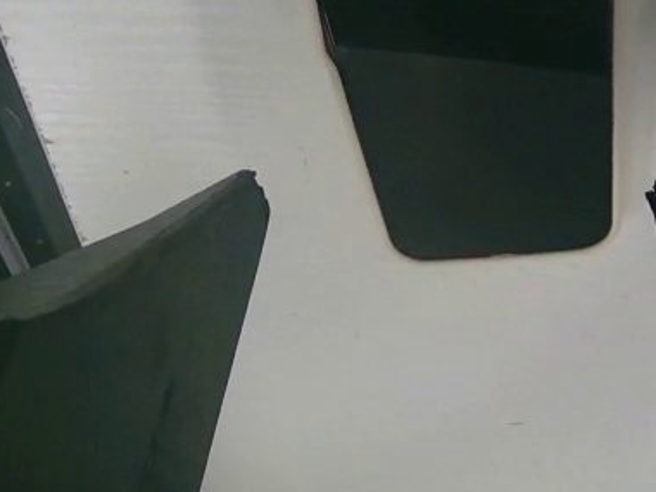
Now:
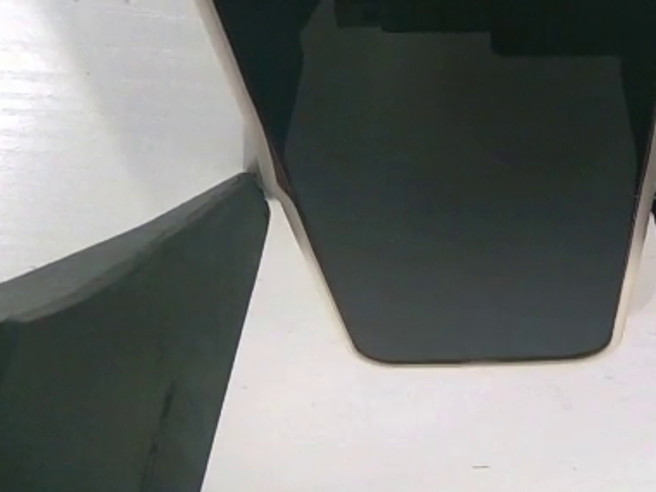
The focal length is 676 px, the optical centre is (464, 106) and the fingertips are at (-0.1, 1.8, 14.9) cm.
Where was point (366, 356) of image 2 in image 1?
[402, 253]
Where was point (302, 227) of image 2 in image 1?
[345, 96]
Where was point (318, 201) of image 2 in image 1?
[358, 69]
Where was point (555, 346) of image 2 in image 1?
[564, 236]
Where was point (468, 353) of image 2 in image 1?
[491, 246]
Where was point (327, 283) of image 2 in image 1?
[366, 165]
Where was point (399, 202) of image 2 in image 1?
[421, 60]
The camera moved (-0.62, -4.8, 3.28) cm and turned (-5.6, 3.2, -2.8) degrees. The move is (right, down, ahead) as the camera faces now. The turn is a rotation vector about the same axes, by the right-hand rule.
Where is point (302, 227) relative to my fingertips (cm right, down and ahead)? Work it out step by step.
Match in image 1: (345, 96)
Lens distortion: small
With the camera's turn undone = (345, 96) rotated by (5.6, -3.2, 2.8) degrees = (307, 22)
Parallax in y = 22 - 227 = -205 px
Pixels from centre = 22 - 106 = -84 px
Depth = (focal length · move down - pixels from centre · move ahead) / parallax = (676 · (-4.8) - (-84) · 3.28) / (-205) = (-3244.8 - (-275.52)) / (-205) = -2969.28 / (-205) = 14.5 cm
Right of the camera = (x - centre x) · depth / focal length = (302 - 464) · 14.5 / 676 = -3.5 cm
Down from the camera = (y - centre y) · depth / focal length = (227 - 106) · 14.5 / 676 = 2.6 cm
From the fingertips = (right, down, depth) - fingertips = (-3.5, 2.6, 14.5) - (-0.1, 1.8, 14.9) = (-3.4, 0.8, -0.4) cm
Would the fingertips close on that exact spot? maybe
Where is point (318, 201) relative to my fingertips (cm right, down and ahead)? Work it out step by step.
Match in image 1: (358, 69)
Lens distortion: small
With the camera's turn undone = (358, 69) rotated by (5.6, -3.2, 2.8) degrees = (321, -5)
Parallax in y = -5 - 201 = -206 px
Pixels from centre = -5 - 106 = -111 px
Depth = (focal length · move down - pixels from centre · move ahead) / parallax = (676 · (-4.8) - (-111) · 3.28) / (-206) = (-3244.8 - (-364.08)) / (-206) = -2880.72 / (-206) = 14.0 cm
Right of the camera = (x - centre x) · depth / focal length = (318 - 464) · 14.0 / 676 = -3.0 cm
Down from the camera = (y - centre y) · depth / focal length = (201 - 106) · 14.0 / 676 = 2.0 cm
From the fingertips = (right, down, depth) - fingertips = (-3.0, 2.0, 14.0) - (-0.1, 1.8, 14.9) = (-2.9, 0.2, -0.9) cm
Would the fingertips close on that exact spot? maybe
